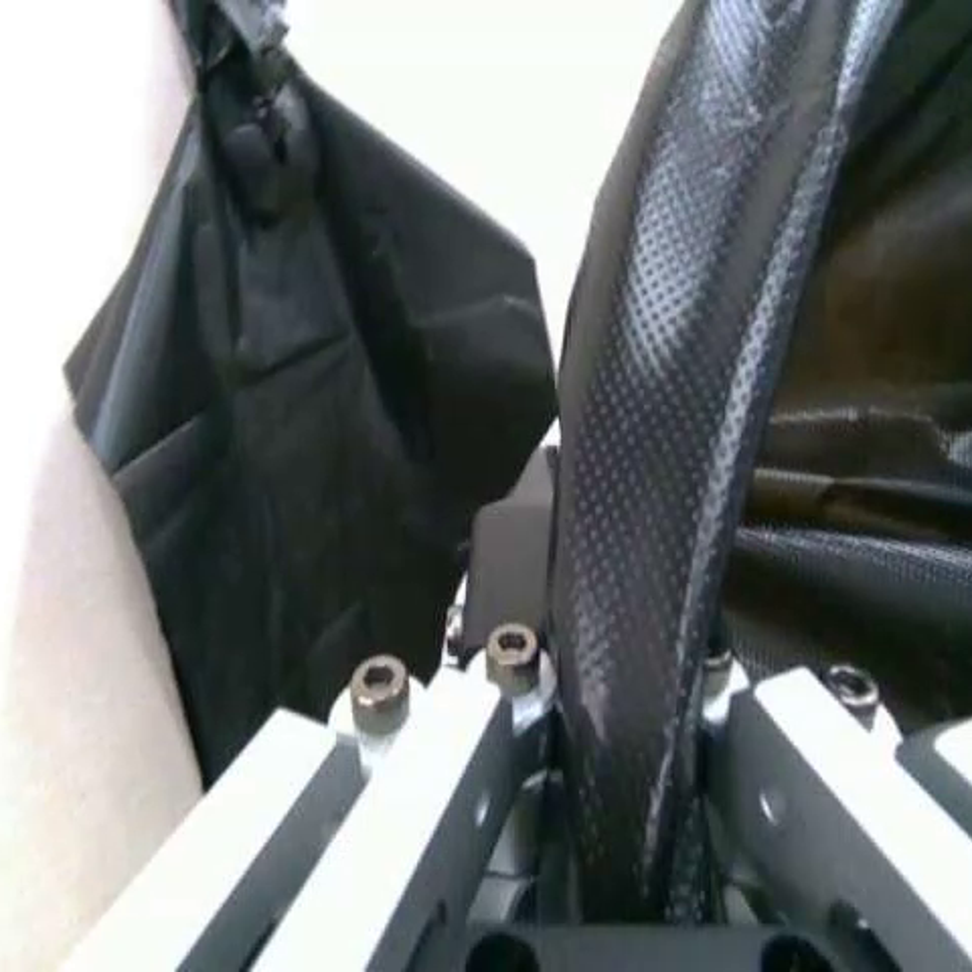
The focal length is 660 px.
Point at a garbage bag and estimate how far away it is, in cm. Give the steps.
Location: (314, 379)
Opposite edges: (83, 429), (533, 269)
Span in pixels = sqrt((533 - 83)^2 + (429 - 269)^2) = 478 px
Actual span ≈ 25.3 cm
Depth = focal length * actual span / span in pixels = 660 * 25.3 / 478 = 34.9 cm
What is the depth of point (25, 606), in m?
0.307
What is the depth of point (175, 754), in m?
0.356
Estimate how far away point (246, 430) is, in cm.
34.3
